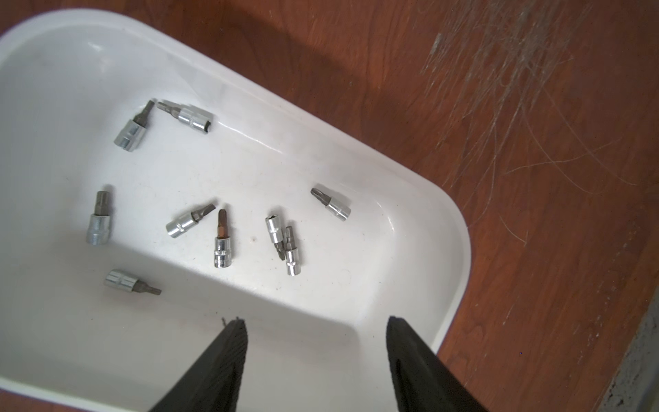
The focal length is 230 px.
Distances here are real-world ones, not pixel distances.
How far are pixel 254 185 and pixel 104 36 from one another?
10.2cm

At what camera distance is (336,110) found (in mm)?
178

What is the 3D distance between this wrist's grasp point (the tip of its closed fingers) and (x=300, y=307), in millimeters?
101

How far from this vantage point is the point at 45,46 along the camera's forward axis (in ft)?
0.315

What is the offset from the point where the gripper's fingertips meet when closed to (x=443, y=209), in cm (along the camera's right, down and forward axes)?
(7.2, -4.7, 3.8)

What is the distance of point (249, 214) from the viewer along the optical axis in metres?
0.174

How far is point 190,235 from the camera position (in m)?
0.170

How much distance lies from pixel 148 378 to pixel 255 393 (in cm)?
6.4

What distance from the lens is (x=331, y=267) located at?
19.0 centimetres

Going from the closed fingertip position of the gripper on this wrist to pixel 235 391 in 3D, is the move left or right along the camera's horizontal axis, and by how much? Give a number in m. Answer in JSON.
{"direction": "left", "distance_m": 0.030}

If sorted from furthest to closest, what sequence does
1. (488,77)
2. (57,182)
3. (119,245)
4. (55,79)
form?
(488,77) → (119,245) → (57,182) → (55,79)

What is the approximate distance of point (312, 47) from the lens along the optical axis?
0.555 feet

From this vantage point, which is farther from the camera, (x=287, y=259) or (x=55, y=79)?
(x=287, y=259)

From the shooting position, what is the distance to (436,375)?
67 millimetres

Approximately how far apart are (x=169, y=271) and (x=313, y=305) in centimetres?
11.3

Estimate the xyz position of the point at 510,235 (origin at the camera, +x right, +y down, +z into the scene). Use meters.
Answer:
(0.182, 0.029, 0.218)

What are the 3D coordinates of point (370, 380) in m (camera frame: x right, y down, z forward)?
(0.037, 0.119, 0.165)

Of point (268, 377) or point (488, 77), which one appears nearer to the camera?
point (268, 377)

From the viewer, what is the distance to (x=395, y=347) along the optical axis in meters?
0.088

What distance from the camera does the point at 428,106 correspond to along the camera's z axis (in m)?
0.189

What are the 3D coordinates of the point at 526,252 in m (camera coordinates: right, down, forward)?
(0.203, 0.045, 0.224)

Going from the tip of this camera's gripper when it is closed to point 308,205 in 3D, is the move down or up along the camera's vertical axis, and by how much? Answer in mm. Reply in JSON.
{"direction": "up", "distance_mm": 49}

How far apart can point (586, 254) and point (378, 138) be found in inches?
9.88

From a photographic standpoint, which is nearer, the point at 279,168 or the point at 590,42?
the point at 279,168

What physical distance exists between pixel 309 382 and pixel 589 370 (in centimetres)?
32.6

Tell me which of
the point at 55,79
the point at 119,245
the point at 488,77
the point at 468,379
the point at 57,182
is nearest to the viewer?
the point at 55,79

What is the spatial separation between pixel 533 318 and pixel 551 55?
234mm
